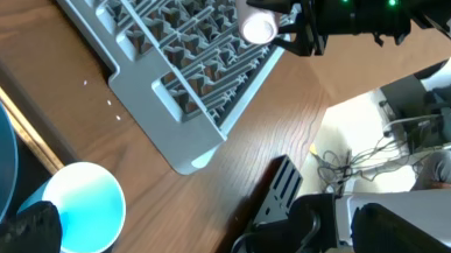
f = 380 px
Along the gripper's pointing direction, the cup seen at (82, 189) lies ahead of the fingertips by 205mm.
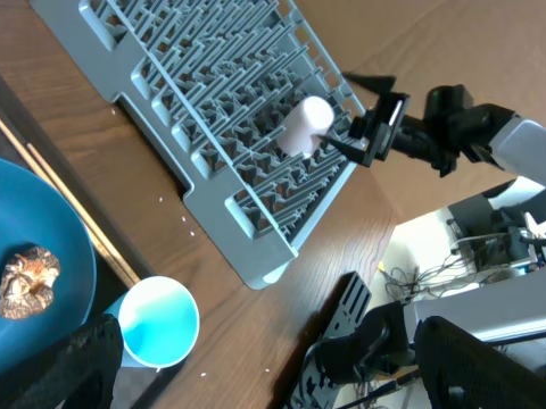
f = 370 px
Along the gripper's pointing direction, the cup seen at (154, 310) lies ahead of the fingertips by 210mm.
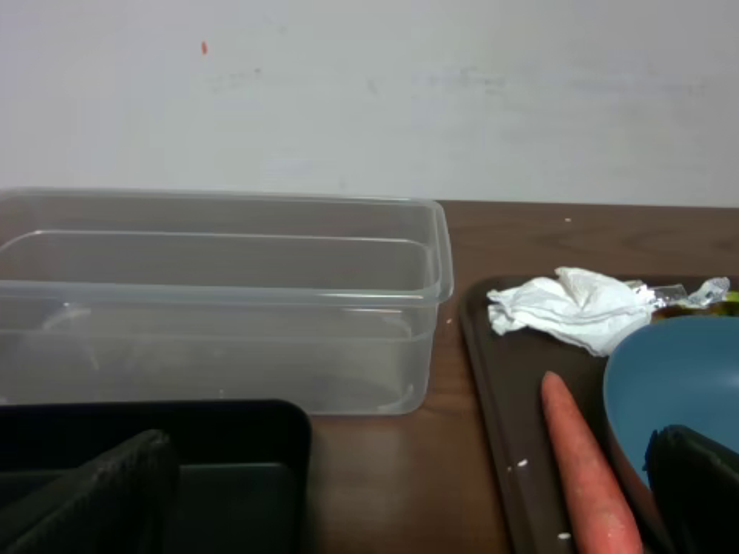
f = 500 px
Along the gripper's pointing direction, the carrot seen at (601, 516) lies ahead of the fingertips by 88mm.
